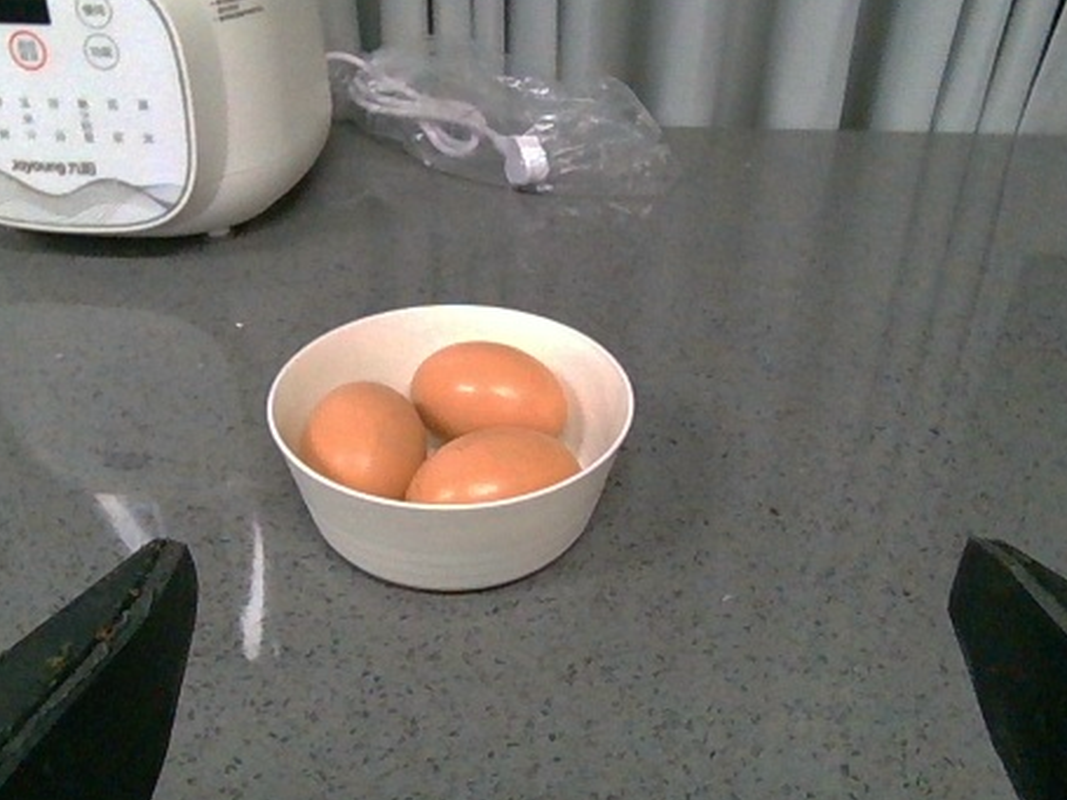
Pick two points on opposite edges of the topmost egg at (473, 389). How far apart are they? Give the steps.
Physical size ≈ 5.5 cm
Edge pixels: (411, 391), (563, 388)
Size in the image = √((563 − 411)² + (391 − 388)²) = 152 px
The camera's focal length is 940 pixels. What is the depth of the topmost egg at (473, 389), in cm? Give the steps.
Distance = focal length × physical size ÷ size in the image = 940 × 5.5 ÷ 152 = 34.0 cm
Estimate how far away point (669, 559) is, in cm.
30.7
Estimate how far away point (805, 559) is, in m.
0.306
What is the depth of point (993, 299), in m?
0.470
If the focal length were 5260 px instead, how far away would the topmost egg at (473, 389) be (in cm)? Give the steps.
Distance = focal length × physical size ÷ size in the image = 5260 × 5.5 ÷ 152 = 190.3 cm
